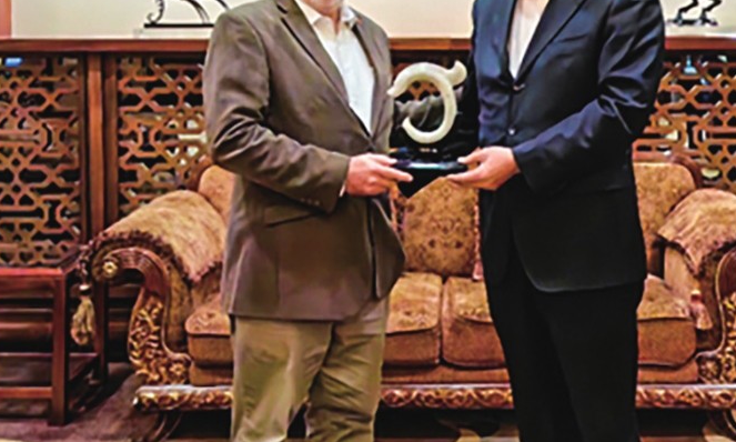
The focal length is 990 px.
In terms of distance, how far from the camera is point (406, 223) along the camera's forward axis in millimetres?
3924

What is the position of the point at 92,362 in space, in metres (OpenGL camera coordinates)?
(-1.06, -0.55, -3.94)

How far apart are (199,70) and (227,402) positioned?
1.68m

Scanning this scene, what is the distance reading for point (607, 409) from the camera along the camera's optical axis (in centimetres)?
197

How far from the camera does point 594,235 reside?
1923 millimetres

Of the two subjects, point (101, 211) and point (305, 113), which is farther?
point (101, 211)

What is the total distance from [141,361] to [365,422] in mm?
1346

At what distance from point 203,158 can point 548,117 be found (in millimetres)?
2597

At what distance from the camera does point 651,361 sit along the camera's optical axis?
323cm

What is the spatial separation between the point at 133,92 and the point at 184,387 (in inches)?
62.1

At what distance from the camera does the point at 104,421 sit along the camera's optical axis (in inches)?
143

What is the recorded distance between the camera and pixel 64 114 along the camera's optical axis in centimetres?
459

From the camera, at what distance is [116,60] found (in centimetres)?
441

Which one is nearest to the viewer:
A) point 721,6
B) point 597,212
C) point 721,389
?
point 597,212

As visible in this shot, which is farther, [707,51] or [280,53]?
[707,51]

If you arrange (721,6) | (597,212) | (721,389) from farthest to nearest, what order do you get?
1. (721,6)
2. (721,389)
3. (597,212)

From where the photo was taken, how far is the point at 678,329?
321cm

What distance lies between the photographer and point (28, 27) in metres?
4.42

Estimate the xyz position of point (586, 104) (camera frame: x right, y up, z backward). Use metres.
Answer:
(0.43, 0.23, -1.92)

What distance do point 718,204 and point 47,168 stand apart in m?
2.85

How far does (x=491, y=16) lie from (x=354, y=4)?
90.4 inches

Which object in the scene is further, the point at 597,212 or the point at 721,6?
the point at 721,6

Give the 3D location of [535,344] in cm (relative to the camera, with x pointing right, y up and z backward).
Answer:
(35, -26, -206)
